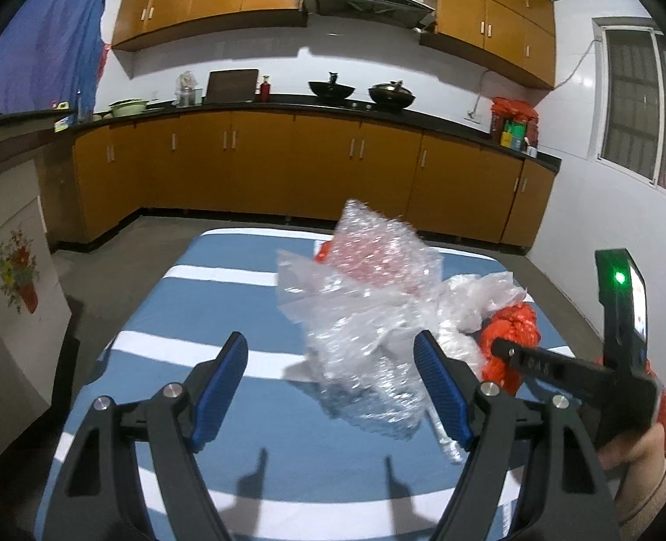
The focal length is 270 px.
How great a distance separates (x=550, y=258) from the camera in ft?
5.166

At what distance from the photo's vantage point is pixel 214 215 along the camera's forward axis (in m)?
1.710

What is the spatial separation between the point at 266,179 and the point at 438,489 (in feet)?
5.458

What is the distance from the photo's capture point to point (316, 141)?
144.7 cm

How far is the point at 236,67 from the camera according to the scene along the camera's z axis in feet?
5.164

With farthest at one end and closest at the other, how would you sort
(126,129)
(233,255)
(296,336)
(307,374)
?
(126,129) → (233,255) → (296,336) → (307,374)

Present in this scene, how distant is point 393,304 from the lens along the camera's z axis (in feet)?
0.712

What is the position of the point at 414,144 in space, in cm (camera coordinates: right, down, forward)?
(49.2, -75.7, 144.9)

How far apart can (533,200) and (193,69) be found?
2.899 metres

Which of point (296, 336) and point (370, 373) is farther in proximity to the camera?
point (296, 336)

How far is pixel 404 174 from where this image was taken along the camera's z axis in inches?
60.99

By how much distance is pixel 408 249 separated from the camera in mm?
265

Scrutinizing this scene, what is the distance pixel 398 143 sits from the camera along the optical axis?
1.449m

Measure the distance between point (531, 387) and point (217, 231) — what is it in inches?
20.06

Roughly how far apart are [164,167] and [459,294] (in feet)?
6.188

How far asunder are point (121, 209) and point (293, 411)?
6.266ft

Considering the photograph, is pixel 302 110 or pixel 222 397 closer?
pixel 222 397

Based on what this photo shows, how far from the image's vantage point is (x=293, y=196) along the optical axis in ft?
5.318

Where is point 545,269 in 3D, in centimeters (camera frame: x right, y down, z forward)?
(164.9, -0.1, 161.8)

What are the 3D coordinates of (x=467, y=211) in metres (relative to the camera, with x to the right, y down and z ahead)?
(0.928, -0.402, 1.665)

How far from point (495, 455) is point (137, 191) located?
2.139 m

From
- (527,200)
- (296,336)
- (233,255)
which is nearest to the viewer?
(296,336)

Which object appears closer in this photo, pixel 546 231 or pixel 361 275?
pixel 361 275
